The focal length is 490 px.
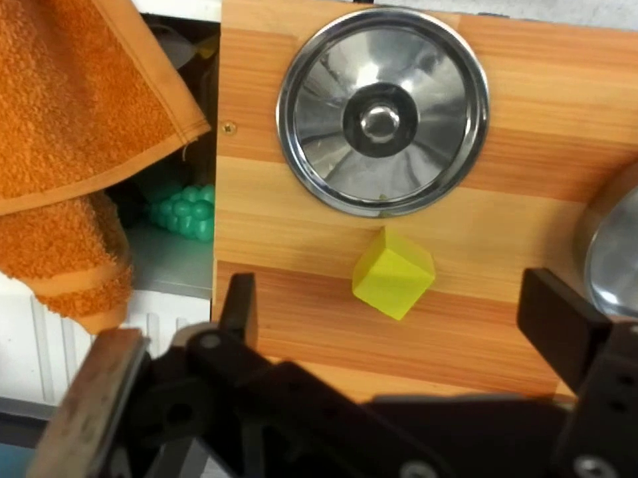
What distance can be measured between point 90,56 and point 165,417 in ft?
0.72

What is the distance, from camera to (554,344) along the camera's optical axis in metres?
0.14

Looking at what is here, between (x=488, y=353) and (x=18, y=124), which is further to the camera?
(x=488, y=353)

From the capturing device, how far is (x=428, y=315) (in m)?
0.28

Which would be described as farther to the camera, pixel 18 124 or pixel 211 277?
pixel 211 277

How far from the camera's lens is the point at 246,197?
0.854ft

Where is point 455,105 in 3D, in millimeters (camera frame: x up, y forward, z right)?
(62, 228, 64)

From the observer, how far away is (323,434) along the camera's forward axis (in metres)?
0.08

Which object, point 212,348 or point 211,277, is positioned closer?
point 212,348

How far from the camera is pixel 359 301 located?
0.28 meters

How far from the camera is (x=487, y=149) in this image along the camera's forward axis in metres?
0.24

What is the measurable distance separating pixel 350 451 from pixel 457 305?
0.21 metres

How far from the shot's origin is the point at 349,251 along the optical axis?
26.6 centimetres

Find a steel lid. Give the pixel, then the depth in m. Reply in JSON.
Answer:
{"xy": [425, 73], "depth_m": 0.225}

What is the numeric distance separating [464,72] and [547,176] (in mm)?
66

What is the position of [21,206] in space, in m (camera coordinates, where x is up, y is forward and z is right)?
(0.017, 0.244, -0.150)

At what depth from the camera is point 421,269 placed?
236mm

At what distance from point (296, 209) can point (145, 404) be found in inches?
6.82
